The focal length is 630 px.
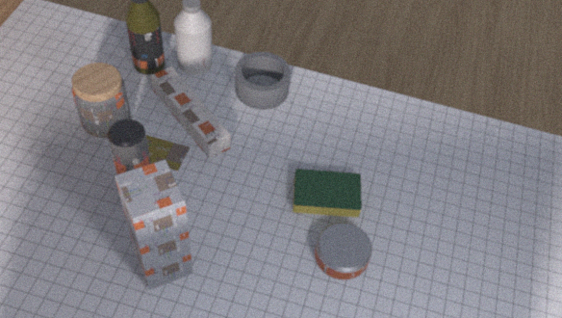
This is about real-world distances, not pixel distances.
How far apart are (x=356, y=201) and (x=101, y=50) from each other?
571mm

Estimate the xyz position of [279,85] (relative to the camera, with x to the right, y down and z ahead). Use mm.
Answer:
(-2, -129, 1117)

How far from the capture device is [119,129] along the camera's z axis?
0.92m

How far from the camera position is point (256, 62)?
3.834 feet

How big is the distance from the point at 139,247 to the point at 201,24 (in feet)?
1.49

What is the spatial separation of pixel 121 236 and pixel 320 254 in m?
0.30

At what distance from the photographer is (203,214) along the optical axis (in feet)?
3.28

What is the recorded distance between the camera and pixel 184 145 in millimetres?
1081

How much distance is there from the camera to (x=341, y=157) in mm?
1088

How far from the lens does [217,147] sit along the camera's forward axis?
1059mm

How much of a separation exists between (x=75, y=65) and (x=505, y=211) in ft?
2.65

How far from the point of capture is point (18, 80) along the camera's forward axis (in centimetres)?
115.0

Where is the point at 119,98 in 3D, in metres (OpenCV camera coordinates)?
(-0.259, -0.096, 1.030)

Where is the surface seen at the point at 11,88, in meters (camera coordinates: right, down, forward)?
(-0.475, -0.124, 1.137)

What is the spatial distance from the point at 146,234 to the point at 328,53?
1690 mm

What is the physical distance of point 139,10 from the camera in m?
1.08

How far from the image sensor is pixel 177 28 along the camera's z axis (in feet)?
3.66
